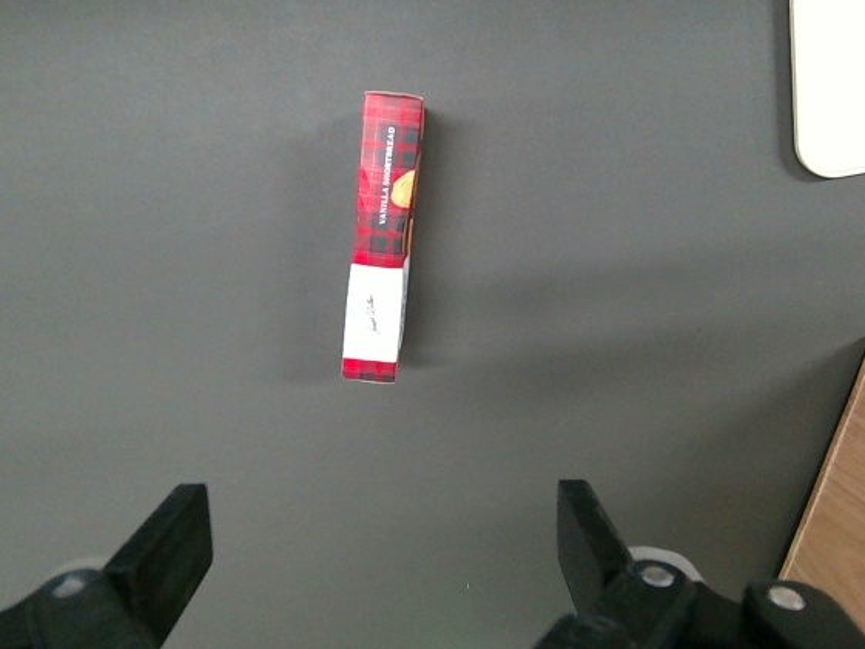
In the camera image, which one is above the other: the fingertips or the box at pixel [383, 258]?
the box at pixel [383, 258]

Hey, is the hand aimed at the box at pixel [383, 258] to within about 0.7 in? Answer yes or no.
no

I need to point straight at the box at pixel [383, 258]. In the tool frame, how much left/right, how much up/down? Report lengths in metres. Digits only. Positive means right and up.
(-0.016, 0.033)

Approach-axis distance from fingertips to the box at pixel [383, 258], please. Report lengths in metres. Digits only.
0.282

